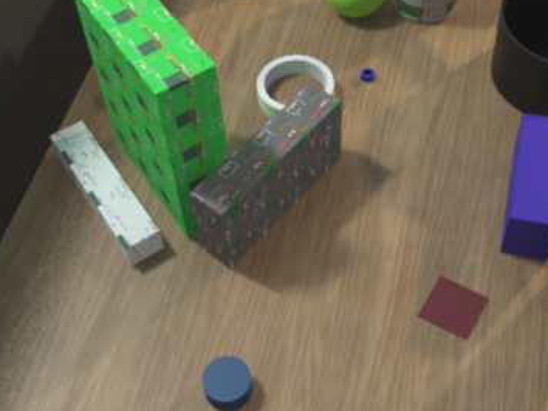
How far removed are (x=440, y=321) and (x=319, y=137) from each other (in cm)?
22.8

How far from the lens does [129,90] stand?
34.12 inches

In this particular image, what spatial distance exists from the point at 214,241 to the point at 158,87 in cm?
20.0

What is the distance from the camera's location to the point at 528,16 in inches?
43.59

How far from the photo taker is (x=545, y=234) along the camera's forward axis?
0.90 meters

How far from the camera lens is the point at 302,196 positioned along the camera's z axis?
3.261 feet

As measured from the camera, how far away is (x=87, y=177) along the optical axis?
982mm

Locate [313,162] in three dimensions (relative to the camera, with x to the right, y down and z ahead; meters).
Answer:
(0.043, -0.047, 0.968)

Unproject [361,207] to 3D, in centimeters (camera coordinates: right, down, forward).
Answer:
(9.6, 0.2, 98.4)

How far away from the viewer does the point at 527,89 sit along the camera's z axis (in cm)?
101.8

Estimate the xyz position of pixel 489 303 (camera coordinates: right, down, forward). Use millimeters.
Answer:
(219, 99, 908)

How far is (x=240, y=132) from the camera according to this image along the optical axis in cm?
105.4

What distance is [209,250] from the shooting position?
0.95 m

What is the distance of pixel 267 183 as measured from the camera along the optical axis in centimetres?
90.6
